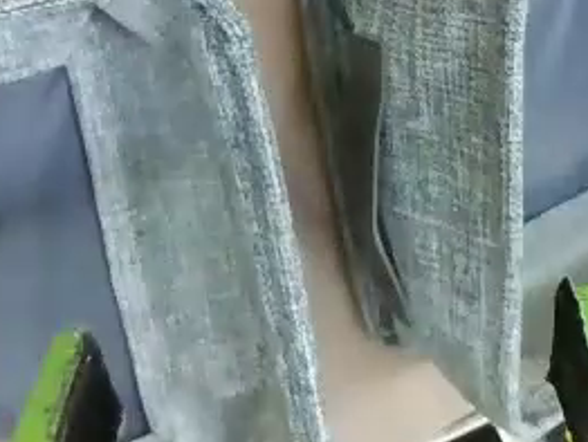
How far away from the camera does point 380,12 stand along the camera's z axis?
0.271m

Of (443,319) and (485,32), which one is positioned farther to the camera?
(443,319)

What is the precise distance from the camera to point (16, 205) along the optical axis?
0.909ft

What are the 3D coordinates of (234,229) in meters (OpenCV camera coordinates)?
(-0.020, 0.003, 0.280)

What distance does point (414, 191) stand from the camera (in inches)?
11.46

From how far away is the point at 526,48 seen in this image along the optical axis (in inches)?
15.04

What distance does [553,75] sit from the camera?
396 millimetres

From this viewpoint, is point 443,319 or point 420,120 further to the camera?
point 443,319

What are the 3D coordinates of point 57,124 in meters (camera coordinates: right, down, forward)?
(-0.083, -0.033, 0.276)

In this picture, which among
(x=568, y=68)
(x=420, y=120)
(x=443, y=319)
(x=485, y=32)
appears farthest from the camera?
(x=568, y=68)

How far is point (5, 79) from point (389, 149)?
137mm

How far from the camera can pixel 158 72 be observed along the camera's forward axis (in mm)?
270

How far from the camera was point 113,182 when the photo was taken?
29.1 centimetres

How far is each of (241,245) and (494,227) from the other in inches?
3.39

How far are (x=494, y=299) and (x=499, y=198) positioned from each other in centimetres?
4.0

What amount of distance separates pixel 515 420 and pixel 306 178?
0.132 meters

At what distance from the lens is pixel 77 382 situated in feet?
0.411

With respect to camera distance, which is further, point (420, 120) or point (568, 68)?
point (568, 68)

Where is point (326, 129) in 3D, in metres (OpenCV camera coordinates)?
(0.013, -0.037, 0.329)

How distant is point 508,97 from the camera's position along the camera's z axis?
0.784 feet

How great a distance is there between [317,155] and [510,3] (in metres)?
0.133

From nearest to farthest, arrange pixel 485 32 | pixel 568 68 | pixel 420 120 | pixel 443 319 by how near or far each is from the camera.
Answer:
pixel 485 32, pixel 420 120, pixel 443 319, pixel 568 68

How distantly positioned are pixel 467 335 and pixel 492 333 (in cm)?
1.4
